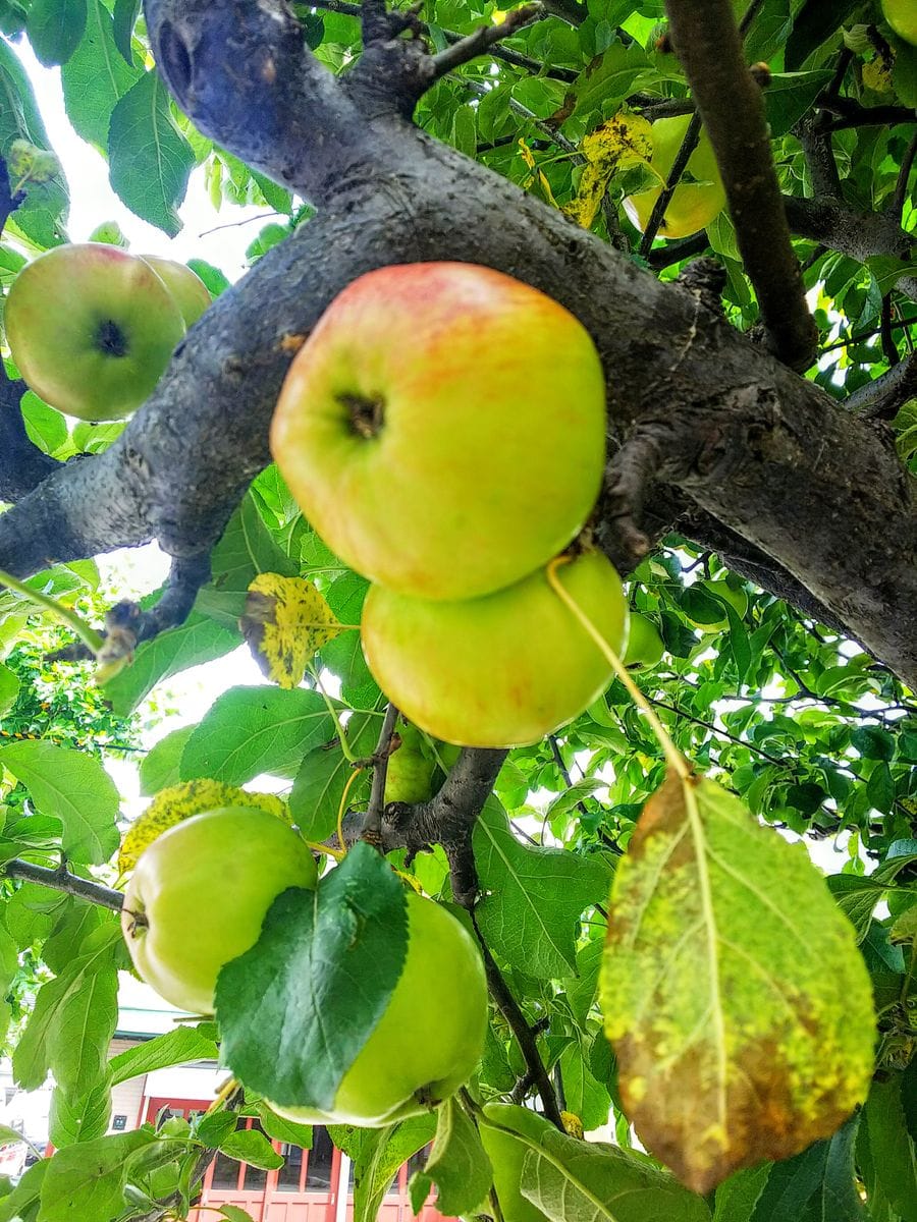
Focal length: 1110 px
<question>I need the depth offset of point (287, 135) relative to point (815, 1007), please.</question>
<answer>9.9 centimeters</answer>
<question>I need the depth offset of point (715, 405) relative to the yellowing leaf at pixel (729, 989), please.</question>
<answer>8.6 centimeters</answer>
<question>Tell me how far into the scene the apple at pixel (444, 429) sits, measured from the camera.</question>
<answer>23.4 centimeters</answer>
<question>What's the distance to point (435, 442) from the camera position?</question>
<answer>23.5 centimeters</answer>
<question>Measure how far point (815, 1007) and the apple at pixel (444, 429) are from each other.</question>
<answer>13.8 centimeters</answer>
